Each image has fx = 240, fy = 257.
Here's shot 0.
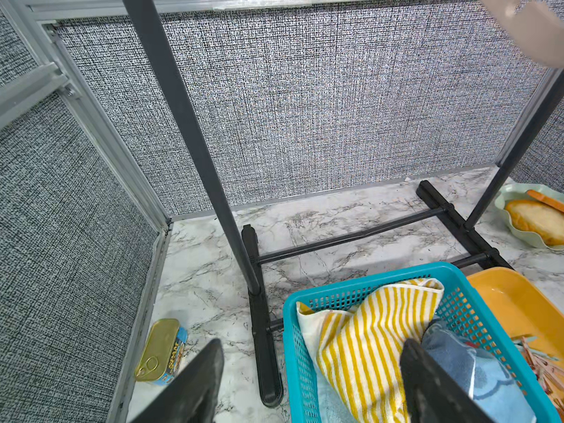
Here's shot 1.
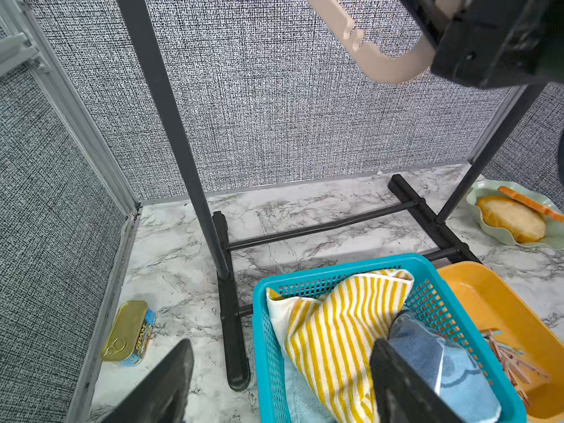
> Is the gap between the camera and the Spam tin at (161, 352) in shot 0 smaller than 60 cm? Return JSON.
{"answer": true}
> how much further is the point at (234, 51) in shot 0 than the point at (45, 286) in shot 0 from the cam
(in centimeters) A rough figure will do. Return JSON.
{"answer_cm": 9}
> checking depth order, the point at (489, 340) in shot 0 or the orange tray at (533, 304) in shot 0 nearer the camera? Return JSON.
{"answer": "point at (489, 340) in shot 0"}
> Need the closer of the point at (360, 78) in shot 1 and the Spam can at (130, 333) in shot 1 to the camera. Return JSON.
{"answer": "Spam can at (130, 333) in shot 1"}
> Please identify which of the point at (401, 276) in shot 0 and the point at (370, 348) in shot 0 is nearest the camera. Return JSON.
{"answer": "point at (370, 348) in shot 0"}
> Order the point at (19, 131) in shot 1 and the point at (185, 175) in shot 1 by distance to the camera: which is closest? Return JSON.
{"answer": "point at (185, 175) in shot 1"}
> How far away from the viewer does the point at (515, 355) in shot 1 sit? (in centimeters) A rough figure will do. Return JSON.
{"answer_cm": 44}
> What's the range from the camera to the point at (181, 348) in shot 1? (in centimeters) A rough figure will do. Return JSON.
{"answer_cm": 8}
